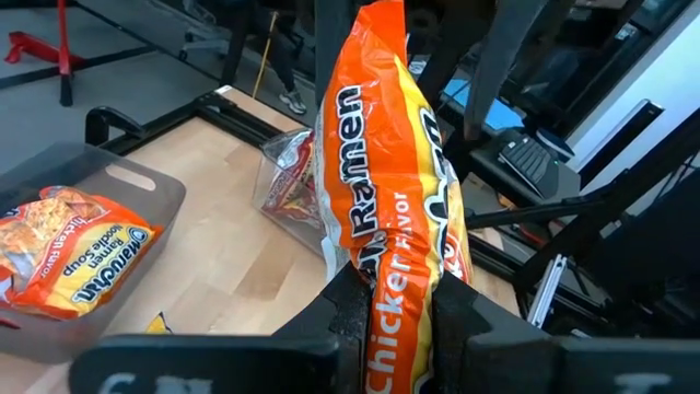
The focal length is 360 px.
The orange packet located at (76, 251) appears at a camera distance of 0.28 metres.
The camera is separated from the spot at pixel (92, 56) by 2.11 metres.
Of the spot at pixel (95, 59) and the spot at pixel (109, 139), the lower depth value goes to the spot at pixel (109, 139).
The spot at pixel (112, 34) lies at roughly 2.41 metres from the camera.
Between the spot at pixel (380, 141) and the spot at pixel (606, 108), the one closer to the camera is the spot at pixel (380, 141).
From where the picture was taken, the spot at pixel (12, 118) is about 1.52 metres away.
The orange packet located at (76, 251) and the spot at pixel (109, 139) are 0.32 metres apart.
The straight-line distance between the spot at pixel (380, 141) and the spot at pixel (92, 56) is 2.70 metres.
